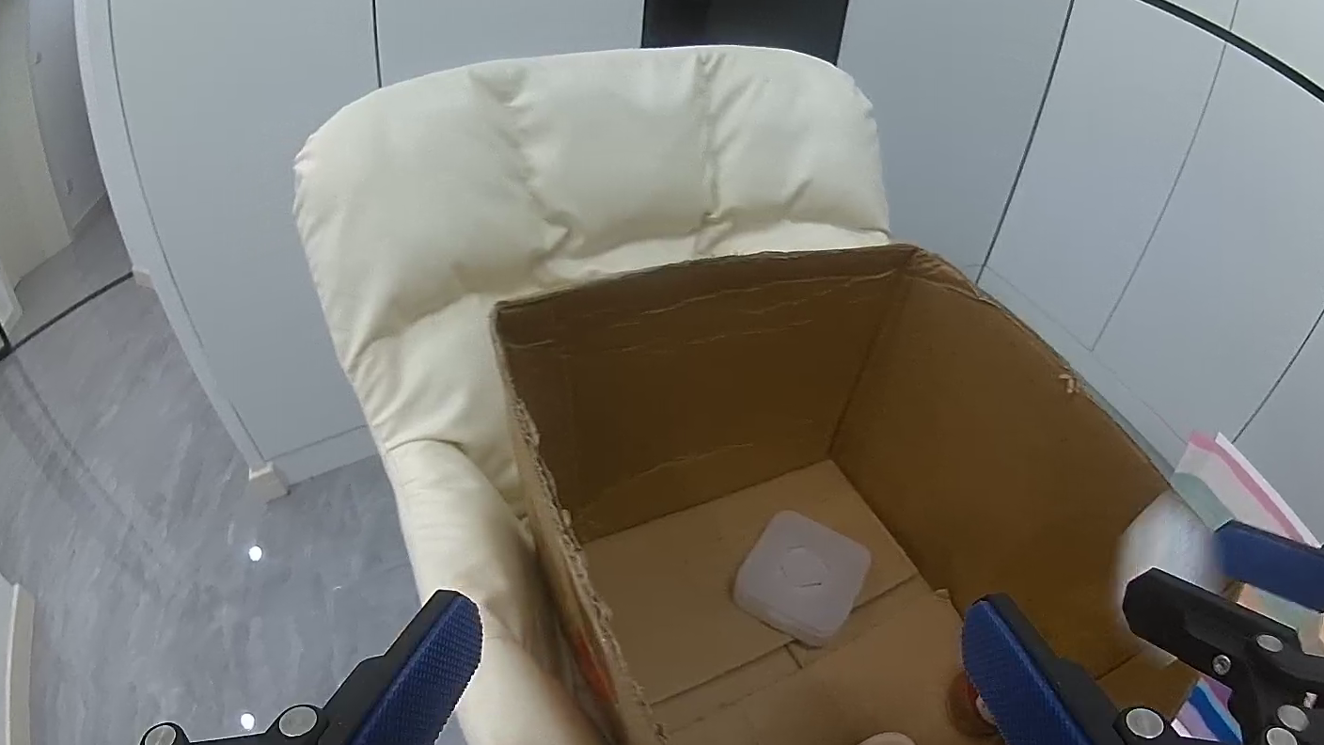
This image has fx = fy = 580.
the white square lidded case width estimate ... 3.3 inches.
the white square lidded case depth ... 15.3 inches.
